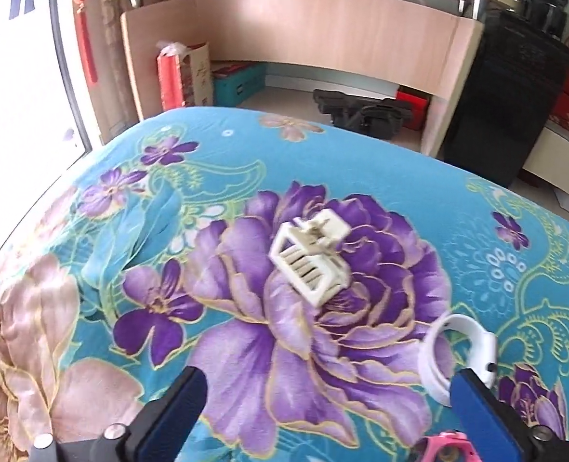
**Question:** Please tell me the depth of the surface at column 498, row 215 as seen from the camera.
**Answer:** About 23.8 centimetres.

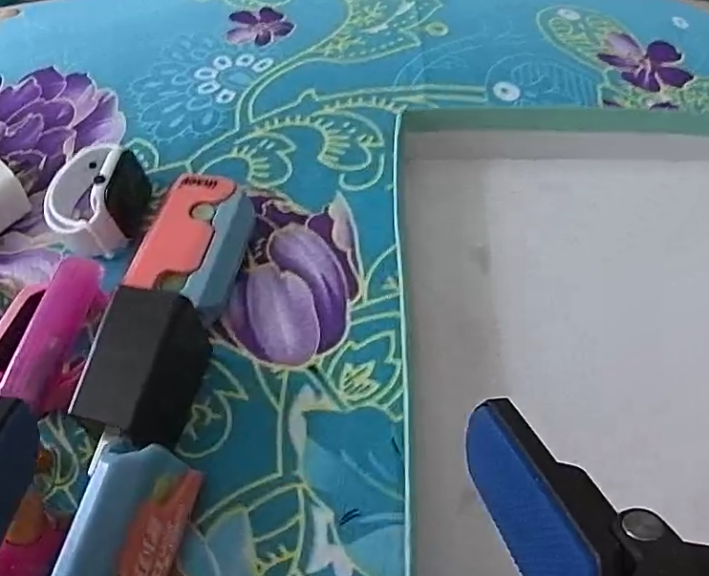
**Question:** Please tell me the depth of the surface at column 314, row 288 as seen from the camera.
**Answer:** About 23.8 centimetres.

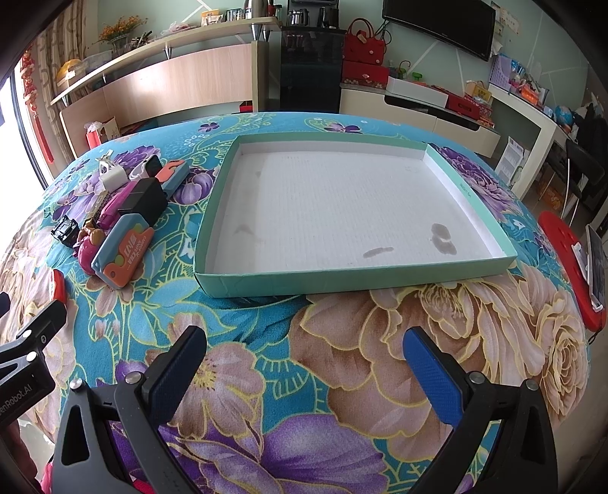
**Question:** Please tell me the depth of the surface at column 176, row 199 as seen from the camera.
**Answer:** About 24.1 centimetres.

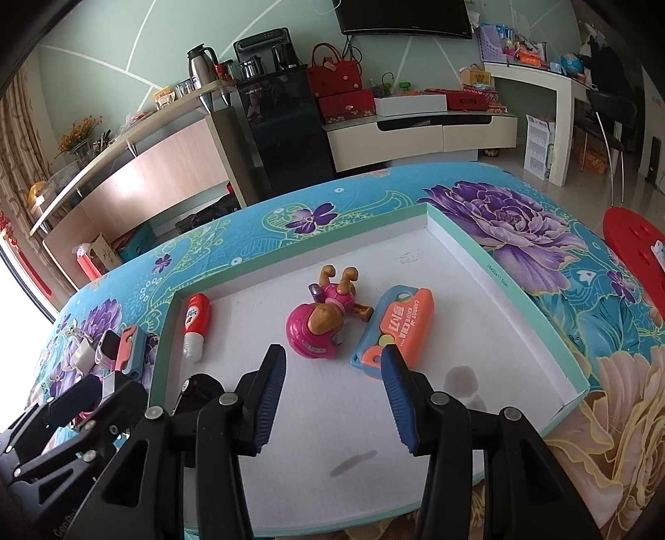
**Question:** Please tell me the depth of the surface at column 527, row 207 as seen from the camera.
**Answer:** About 24.5 centimetres.

